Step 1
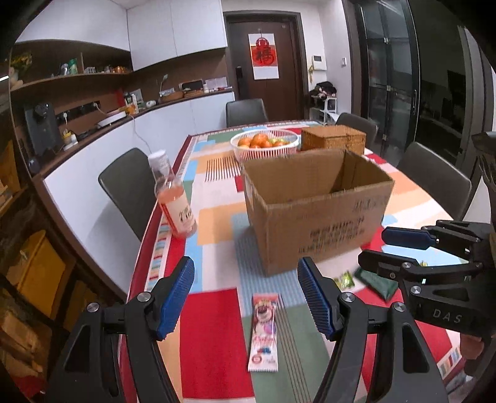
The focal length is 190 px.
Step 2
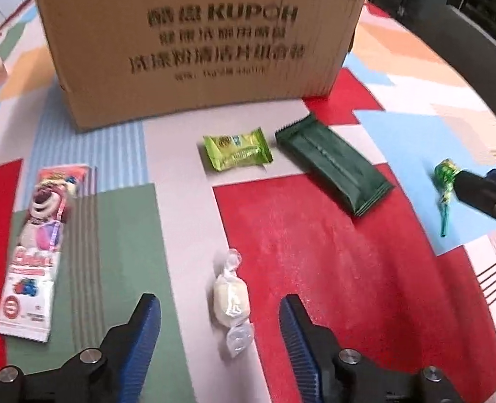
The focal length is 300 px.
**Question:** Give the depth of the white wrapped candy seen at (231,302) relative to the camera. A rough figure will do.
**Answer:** 6 inches

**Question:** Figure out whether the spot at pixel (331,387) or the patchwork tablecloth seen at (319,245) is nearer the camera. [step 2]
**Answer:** The spot at pixel (331,387)

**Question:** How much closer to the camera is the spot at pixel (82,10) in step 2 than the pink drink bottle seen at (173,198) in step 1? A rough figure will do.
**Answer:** 9 inches

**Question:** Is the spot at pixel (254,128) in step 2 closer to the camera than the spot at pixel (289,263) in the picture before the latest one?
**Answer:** Yes

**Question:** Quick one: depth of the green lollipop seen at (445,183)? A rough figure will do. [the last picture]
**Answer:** 9 inches

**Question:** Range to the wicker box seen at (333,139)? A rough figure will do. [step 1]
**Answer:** 23 inches

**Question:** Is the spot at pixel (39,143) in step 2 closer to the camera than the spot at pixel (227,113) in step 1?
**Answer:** Yes

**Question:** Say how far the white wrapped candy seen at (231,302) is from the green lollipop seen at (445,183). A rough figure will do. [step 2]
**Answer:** 8 inches

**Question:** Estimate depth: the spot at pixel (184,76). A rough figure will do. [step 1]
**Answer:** 67 inches

